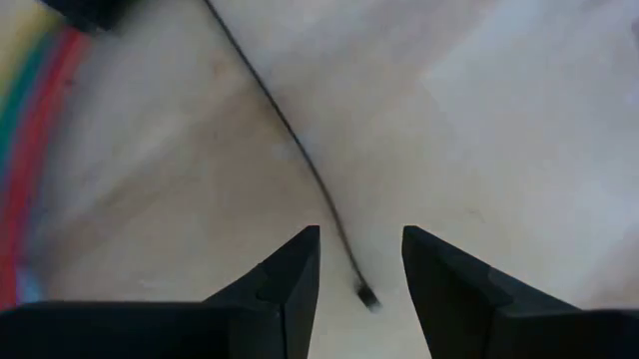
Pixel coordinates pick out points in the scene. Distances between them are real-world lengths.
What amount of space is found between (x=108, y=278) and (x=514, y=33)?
175 millimetres

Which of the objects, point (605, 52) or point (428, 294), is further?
point (605, 52)

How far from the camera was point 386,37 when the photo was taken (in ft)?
0.376

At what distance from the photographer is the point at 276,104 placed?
0.110 meters

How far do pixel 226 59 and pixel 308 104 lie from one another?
0.099 feet

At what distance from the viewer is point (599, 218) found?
0.515ft

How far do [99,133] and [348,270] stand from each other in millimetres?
99

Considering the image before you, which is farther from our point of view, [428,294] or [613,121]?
[613,121]

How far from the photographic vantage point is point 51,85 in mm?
92

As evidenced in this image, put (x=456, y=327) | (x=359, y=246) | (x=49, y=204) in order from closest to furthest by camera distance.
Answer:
(x=456, y=327) → (x=49, y=204) → (x=359, y=246)

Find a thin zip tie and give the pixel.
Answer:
[368, 296]

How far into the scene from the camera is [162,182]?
0.106 metres

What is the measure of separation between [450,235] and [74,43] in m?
0.148

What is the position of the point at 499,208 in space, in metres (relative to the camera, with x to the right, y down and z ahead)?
(0.078, 0.011, 0.141)

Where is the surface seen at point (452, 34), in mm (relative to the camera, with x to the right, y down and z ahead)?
(49, -56, 120)

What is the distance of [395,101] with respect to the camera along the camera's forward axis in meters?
0.120

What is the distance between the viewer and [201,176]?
0.108m

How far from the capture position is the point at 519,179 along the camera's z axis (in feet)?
0.462
